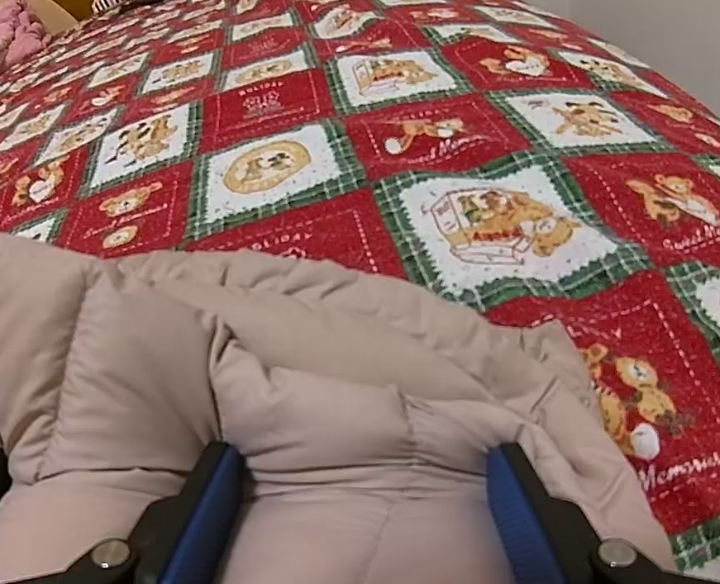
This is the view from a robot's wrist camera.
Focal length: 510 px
**Question:** What's the distance to the spot at pixel <465, 386> from the camera position (centimeters)? No need to be exact. Leave out the unit.
**Answer:** 12

**Question:** At what distance from the camera does the spot at pixel <402, 565> appear (centimeters)? No need to be exact. Leave out the unit.
**Answer:** 8

**Question:** The spot at pixel <146, 9> nearer to the lens than the spot at pixel <315, 345>? (Y/N)
**Answer:** N.

**Question:** So which is further, the spot at pixel <518, 288> or the spot at pixel <668, 9>?
**Answer:** spot at pixel <668, 9>

**Question:** What distance separates the spot at pixel <250, 343> from the camera (centimeters)? No need to be exact. Leave out the unit.
**Answer:** 12

**Question:** Quick check: how far is the spot at pixel <402, 565> from the spot at pixel <465, 386> (centimeters)? No need to be exact. Leave out the unit.
**Answer:** 5

